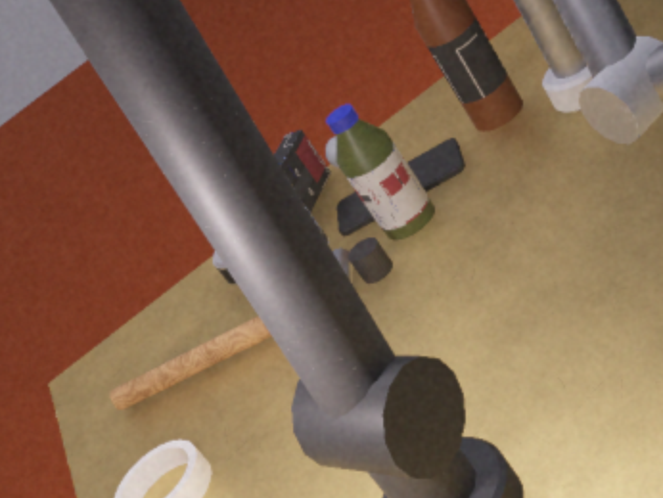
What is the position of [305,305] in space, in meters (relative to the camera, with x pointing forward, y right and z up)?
(0.678, -0.016, -0.034)

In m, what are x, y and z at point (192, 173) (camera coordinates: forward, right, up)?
(0.640, -0.079, 0.043)

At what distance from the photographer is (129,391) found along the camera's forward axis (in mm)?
1194

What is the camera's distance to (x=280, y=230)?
661 millimetres

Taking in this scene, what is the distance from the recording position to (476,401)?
0.896m

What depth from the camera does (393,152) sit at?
3.705 ft

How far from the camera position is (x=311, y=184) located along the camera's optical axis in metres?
1.346

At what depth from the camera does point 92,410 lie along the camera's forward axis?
1.256 meters

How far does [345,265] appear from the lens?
3.752ft

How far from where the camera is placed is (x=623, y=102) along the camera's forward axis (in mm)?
817

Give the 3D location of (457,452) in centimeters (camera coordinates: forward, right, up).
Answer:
(76.3, 8.6, -14.0)

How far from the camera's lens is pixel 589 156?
3.560ft
